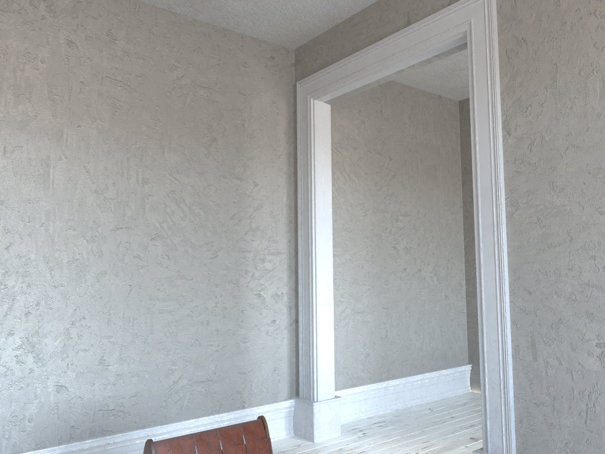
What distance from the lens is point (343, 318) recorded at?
4765 mm

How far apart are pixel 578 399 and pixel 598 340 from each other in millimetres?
316

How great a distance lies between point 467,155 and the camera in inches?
235

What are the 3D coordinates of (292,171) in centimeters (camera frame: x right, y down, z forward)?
(-29, -48, 453)

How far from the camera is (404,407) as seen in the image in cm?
512

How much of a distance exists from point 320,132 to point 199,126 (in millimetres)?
995

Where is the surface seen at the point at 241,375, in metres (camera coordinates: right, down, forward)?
(-0.65, 1.16, 4.07)

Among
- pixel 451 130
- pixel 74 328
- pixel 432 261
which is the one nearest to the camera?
pixel 74 328

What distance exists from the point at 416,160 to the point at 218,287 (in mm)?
2637

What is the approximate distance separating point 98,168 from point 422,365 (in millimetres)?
3616

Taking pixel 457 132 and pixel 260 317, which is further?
pixel 457 132

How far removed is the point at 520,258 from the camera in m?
2.85

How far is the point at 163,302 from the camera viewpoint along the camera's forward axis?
373 centimetres

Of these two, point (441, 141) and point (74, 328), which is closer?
point (74, 328)

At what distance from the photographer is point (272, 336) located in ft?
14.0

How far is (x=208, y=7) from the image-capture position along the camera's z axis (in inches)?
153

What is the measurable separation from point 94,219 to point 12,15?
1.35m

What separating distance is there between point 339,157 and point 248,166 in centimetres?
100

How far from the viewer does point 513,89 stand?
293cm

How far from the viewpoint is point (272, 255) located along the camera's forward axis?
4.34 metres

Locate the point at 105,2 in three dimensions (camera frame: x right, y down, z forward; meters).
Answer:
(-1.53, -1.56, 3.64)

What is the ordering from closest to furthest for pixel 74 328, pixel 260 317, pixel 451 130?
pixel 74 328 < pixel 260 317 < pixel 451 130
